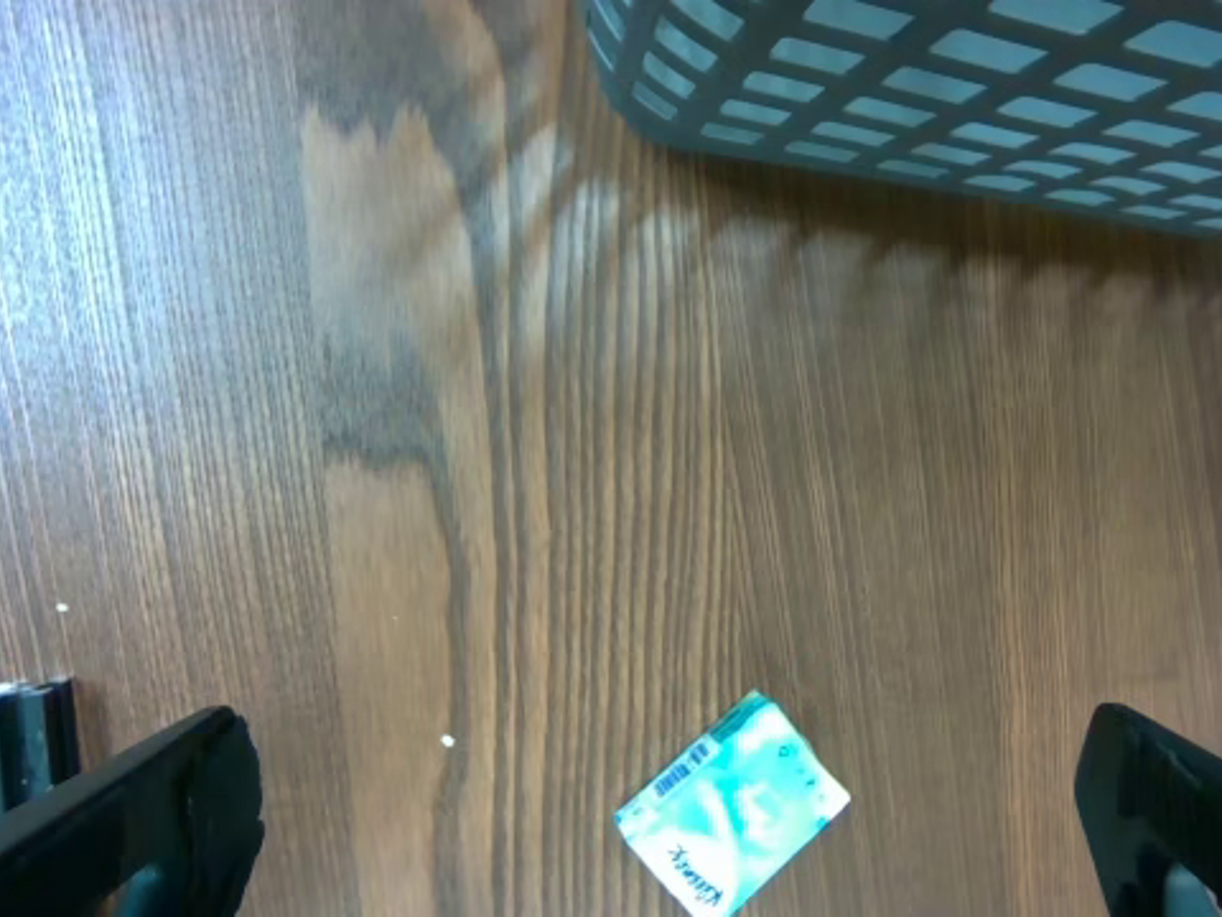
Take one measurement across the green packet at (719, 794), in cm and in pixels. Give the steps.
True size ≈ 5.6 cm
Edges: (683, 755), (783, 864)
Size in pixels = √((783 − 683)² + (864 − 755)²) = 148 px
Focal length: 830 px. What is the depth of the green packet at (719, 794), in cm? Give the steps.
Depth = focal length × true size / size in pixels = 830 × 5.6 / 148 = 31.4 cm
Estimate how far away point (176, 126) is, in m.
0.28
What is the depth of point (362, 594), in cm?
29.8
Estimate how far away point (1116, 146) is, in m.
0.25
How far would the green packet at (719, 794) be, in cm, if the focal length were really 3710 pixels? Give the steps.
Depth = focal length × true size / size in pixels = 3710 × 5.6 / 148 = 140.4 cm
